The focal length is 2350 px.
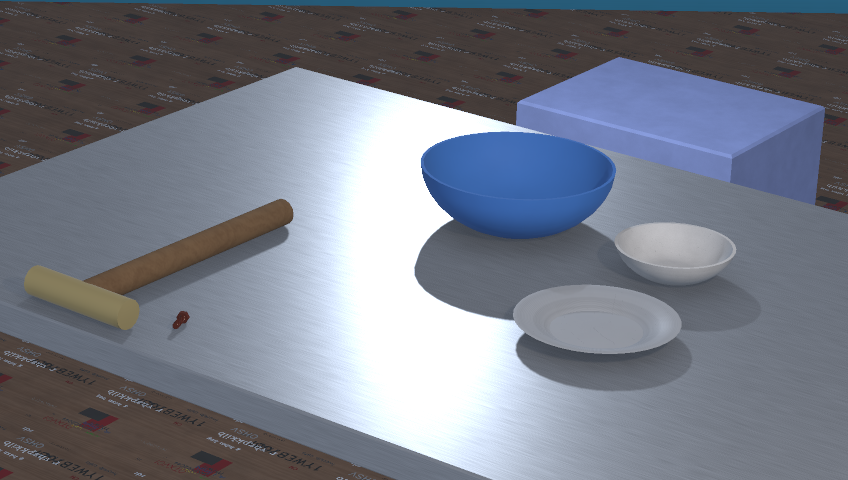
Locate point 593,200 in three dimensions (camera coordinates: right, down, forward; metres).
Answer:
(0.155, -0.036, 2.152)

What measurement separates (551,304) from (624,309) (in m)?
0.063

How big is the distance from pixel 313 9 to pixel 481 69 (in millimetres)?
563

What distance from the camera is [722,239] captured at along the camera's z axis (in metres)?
2.132

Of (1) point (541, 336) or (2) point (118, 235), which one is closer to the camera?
(1) point (541, 336)

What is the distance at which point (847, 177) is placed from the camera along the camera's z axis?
460.1 centimetres

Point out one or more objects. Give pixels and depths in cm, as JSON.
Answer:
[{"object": "hammer", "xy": [150, 267], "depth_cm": 204.4}]

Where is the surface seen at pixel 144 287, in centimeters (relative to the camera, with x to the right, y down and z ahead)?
(-24.4, 4.1, 205.3)

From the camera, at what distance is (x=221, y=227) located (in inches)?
83.49

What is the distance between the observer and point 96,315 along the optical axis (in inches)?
77.63

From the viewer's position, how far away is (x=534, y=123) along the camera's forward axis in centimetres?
347.5

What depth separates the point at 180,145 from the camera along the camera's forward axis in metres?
2.388

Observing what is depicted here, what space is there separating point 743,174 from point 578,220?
3.985 feet

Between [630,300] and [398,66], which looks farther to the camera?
[398,66]

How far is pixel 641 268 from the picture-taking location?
2076 millimetres

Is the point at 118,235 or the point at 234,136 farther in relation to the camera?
the point at 234,136

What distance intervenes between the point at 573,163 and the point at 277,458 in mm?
1278

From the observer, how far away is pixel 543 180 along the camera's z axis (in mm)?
2275
